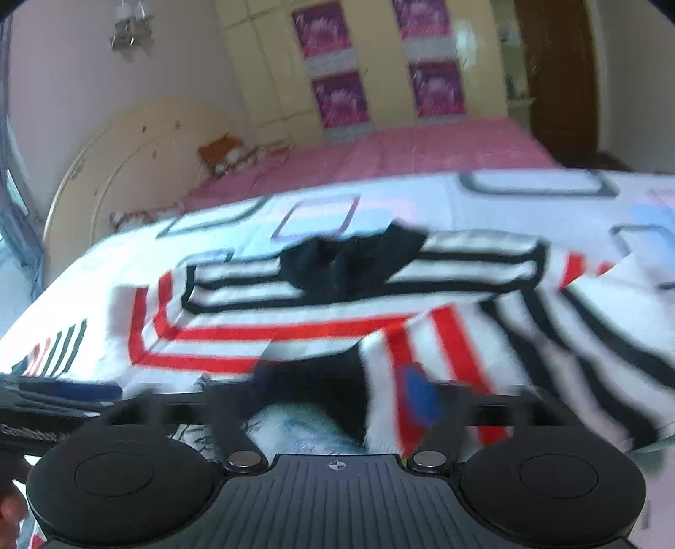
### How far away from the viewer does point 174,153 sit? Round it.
about 1.5 meters

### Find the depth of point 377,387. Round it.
about 0.2 meters

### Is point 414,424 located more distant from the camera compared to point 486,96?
no

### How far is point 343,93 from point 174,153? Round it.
about 1.3 meters

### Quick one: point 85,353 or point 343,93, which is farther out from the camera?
point 343,93

